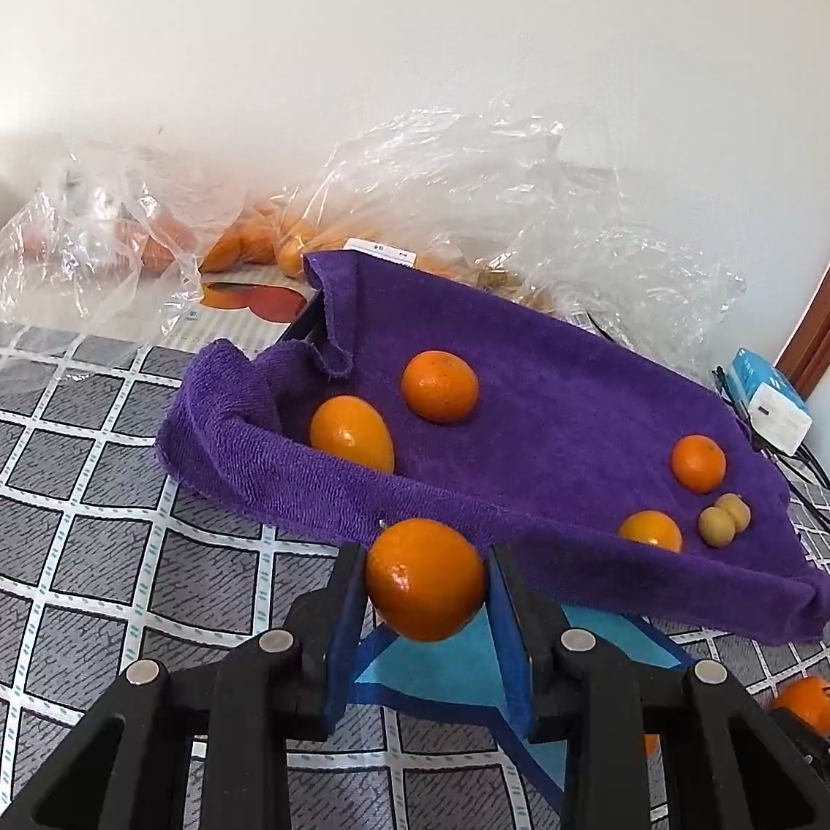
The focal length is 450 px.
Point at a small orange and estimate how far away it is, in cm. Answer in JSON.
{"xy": [425, 575], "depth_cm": 10.3}
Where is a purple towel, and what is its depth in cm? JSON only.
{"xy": [564, 446], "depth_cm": 25.5}
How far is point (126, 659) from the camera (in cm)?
10.4
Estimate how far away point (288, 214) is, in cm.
31.5
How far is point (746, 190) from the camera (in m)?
0.374
